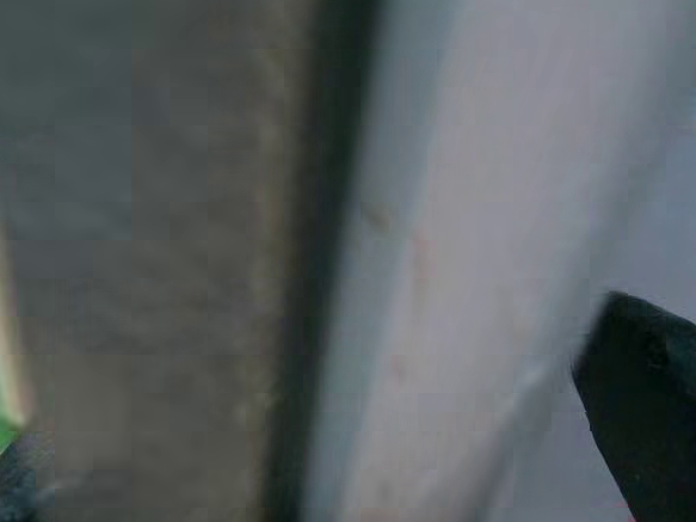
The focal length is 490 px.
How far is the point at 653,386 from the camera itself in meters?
0.070

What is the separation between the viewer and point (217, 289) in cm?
4.7

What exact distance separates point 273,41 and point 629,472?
0.243ft

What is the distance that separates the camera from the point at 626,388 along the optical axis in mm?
68

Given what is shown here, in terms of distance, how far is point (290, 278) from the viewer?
54mm

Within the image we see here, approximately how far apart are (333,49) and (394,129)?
0.010 m

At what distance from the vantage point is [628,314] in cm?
6.8

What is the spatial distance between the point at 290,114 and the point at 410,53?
0.044 ft

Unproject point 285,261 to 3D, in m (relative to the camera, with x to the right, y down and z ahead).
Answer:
(-0.007, 0.000, 0.052)

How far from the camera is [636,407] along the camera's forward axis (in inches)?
2.64

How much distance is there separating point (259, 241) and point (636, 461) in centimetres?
6.1

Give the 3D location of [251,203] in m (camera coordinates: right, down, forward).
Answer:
(-0.010, -0.006, 0.050)

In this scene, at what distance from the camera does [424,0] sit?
0.148 feet

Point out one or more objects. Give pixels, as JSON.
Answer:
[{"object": "grey fridge wall", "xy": [134, 246]}]

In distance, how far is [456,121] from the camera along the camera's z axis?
4.7cm
